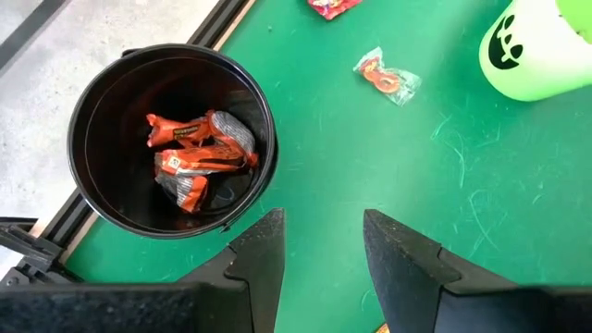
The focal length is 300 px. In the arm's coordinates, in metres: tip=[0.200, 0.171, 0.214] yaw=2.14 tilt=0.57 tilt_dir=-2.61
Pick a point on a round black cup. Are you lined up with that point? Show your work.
Round black cup: at (173, 81)
Spot straight below the gripper: (304, 231)
Error right in the image ≈ -0.119 m
Error up in the image ≈ 0.127 m
Image right, in the arm's axes = (cos(yaw), sin(yaw)) = (cos(2.14), sin(2.14)) = (-0.539, 0.842)
Image up, in the arm's axes = (-sin(yaw), cos(yaw)) = (-0.842, -0.539)
Move = error right × image right + error up × image up = -0.119 × (-0.539, 0.842) + 0.127 × (-0.842, -0.539) = (-0.043, -0.169) m
Goal = tip + move = (0.200, 0.171) + (-0.043, -0.169) = (0.157, 0.002) m
Distance to move = √((-0.043)² + (-0.169)²) = 0.174 m
Lined up (within 0.02 m)? 0.174 ≥ 0.02, so no
